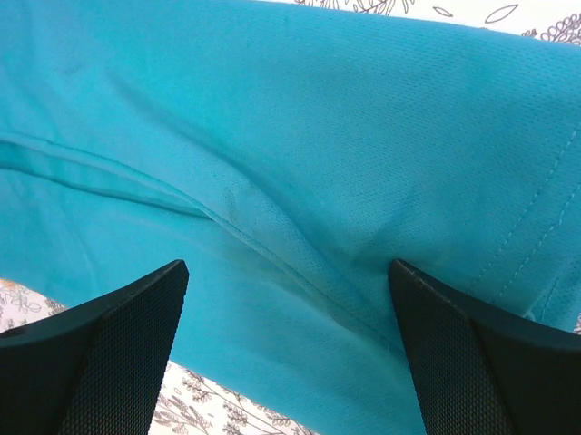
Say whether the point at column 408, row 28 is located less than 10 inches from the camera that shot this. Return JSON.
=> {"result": true}
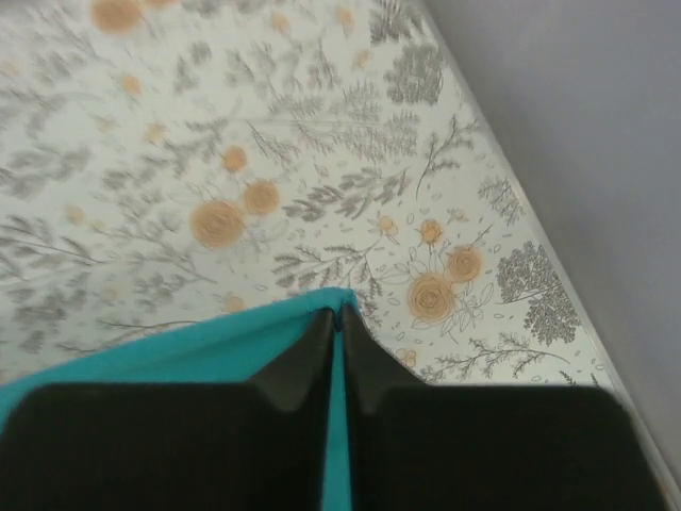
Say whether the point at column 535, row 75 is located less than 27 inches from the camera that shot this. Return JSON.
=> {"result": true}
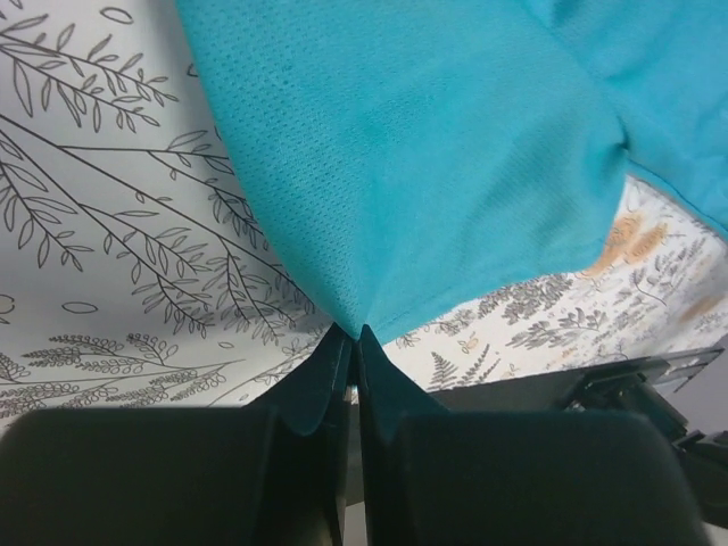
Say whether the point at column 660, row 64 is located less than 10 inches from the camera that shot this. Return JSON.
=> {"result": true}
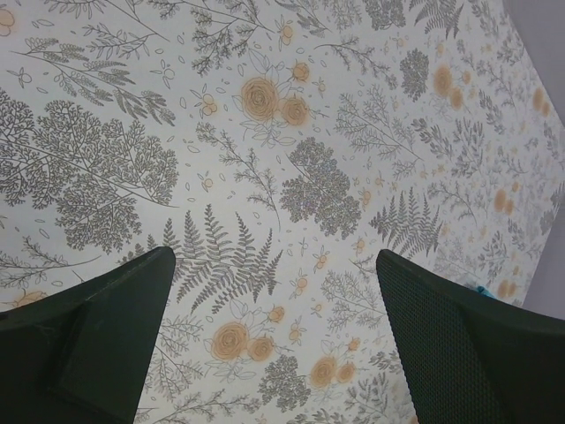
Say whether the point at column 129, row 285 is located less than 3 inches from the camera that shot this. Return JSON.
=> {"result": false}
